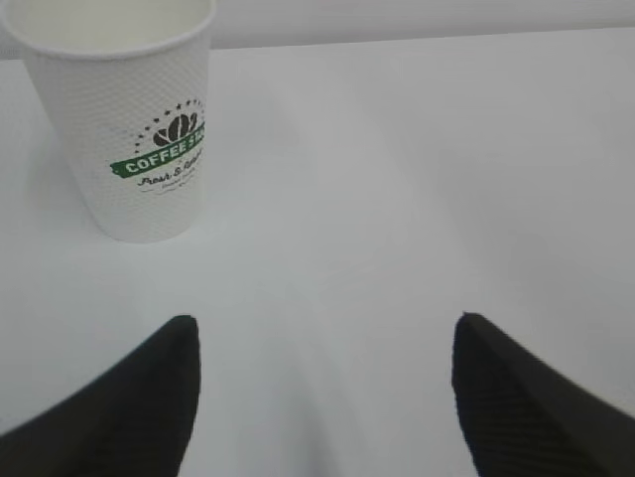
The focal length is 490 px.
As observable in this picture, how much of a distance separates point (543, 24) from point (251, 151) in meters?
0.424

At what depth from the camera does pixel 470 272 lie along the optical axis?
0.917 feet

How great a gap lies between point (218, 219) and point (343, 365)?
11.5 centimetres

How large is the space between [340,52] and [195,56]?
0.278 metres

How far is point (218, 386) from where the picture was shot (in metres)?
0.215

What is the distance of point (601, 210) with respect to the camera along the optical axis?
0.331 metres

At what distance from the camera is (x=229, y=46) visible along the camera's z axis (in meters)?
0.462

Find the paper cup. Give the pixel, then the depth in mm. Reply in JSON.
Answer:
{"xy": [124, 119], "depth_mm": 203}

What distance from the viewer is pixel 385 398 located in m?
0.219

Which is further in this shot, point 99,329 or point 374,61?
point 374,61

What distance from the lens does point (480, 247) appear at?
0.966 ft

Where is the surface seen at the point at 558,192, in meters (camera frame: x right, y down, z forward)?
(0.167, -0.021, 0.341)

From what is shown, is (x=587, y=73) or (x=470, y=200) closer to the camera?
(x=470, y=200)

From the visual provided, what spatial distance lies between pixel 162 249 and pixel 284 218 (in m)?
0.072

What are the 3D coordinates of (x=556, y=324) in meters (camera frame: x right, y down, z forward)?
(0.125, 0.054, 0.259)

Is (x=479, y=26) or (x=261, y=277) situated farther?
(x=479, y=26)

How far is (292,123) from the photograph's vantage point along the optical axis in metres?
0.368

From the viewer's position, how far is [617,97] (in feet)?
1.471
